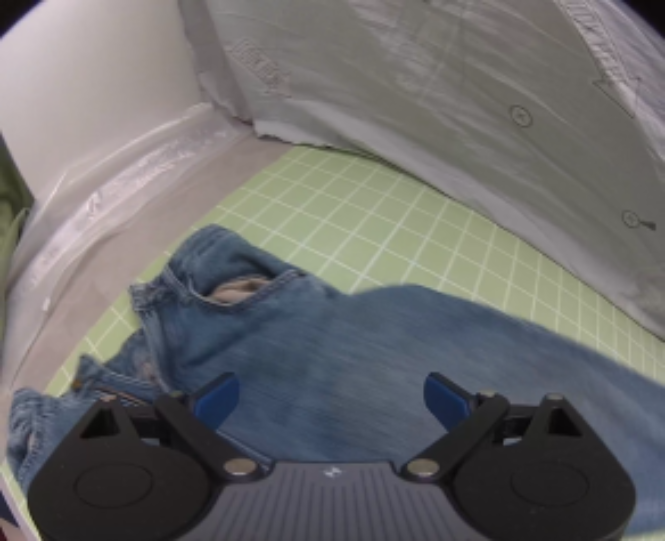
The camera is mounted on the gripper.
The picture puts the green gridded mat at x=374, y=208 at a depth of thirty-seven centimetres.
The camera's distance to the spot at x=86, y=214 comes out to thirty-five centimetres.
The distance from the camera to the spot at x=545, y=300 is thirty centimetres.
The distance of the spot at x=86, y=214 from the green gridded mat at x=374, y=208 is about forty-three centimetres.
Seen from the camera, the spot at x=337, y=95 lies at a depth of forty-one centimetres.
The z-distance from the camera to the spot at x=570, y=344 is twenty-six centimetres.
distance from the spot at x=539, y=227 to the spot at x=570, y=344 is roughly sixteen centimetres
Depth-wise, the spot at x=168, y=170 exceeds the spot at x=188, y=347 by eighteen centimetres.
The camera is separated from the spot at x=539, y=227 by thirty-four centimetres.
